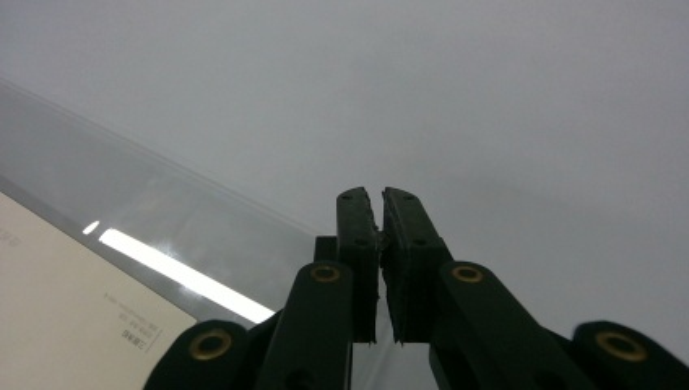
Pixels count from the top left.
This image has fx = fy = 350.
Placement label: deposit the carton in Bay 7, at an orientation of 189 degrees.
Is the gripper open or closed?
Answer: The gripper is closed or very nearly closed.
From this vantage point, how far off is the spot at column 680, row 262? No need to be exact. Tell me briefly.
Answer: Around 15 centimeters.
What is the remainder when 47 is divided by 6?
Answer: Five
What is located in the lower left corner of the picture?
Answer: A flat, cream-coloured item with small printed text
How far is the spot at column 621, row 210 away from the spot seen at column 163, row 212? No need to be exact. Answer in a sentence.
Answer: It comes to 21 centimeters.
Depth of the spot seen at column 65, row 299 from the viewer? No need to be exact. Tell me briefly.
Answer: Roughly 16 centimeters.
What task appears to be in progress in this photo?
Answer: The robot appears to be positioned over a work surface, but the specific task cannot be determined.
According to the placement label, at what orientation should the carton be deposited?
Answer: 189 degrees
